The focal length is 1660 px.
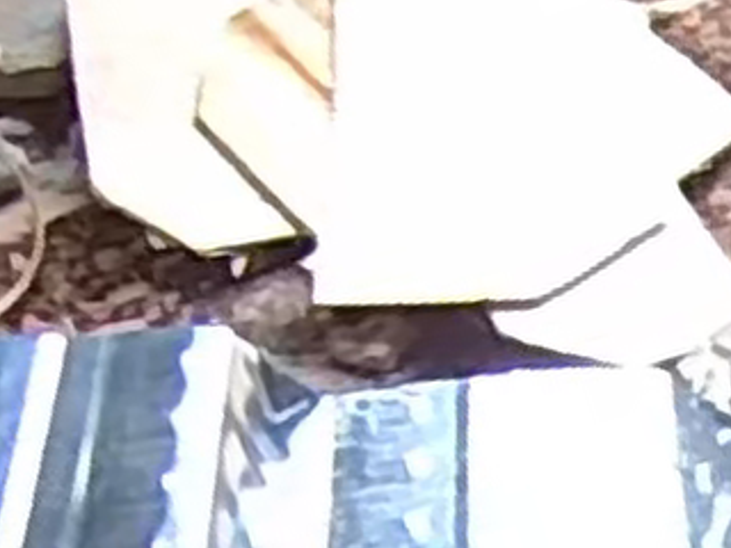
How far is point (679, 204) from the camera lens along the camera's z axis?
2.404 ft

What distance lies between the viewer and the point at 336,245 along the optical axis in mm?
726

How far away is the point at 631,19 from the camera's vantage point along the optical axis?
0.815m

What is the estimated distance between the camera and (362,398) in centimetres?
69.0

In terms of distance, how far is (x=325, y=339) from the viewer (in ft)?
2.323

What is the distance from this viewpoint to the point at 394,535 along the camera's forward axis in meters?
0.647

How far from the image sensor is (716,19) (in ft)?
2.729

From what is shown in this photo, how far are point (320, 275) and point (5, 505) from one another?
16.6 cm

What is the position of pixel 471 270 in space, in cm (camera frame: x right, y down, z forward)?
(4.6, -0.1, 70.7)

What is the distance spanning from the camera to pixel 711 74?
79.5 cm

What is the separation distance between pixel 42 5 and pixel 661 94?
1.037 ft

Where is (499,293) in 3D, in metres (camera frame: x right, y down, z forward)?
(0.057, 0.008, 0.702)

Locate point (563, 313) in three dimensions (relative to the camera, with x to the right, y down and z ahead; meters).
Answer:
(0.084, 0.017, 0.701)

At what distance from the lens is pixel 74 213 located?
0.795 meters
